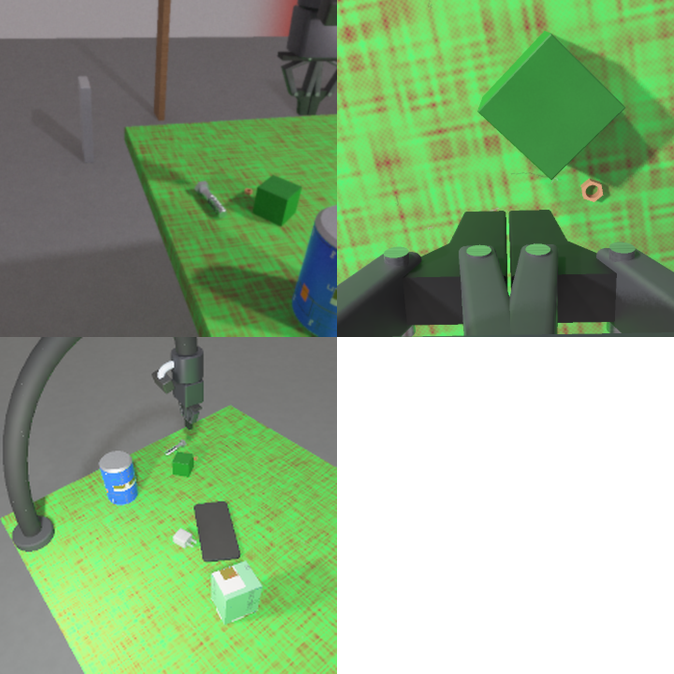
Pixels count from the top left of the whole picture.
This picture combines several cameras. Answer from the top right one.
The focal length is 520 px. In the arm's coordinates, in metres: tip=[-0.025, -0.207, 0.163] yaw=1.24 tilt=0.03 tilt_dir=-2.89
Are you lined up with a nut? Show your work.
Nut: pixel (594, 196)
Going straight down, the gripper lands at: (509, 138)
Gap right in the picture ≈ 0.042 m
Gap up in the picture ≈ -0.039 m
Picture right, in the arm's axes = (cos(yaw), sin(yaw)) = (cos(1.24), sin(1.24)) = (0.325, 0.946)
Picture up, in the arm's axes = (-sin(yaw), cos(yaw)) = (-0.946, 0.325)
Move = gap right * picture right + gap up * picture up = 0.042 * (0.325, 0.946) + (-0.039) * (-0.946, 0.325) = (0.051, 0.027) m
Goal = tip + move = (-0.025, -0.207) + (0.051, 0.027) = (0.026, -0.180) m
Distance to move = sqrt(0.051^2 + 0.027^2) = 0.058 m
Lined up (within 0.02 m)? 0.058 >= 0.02, so no
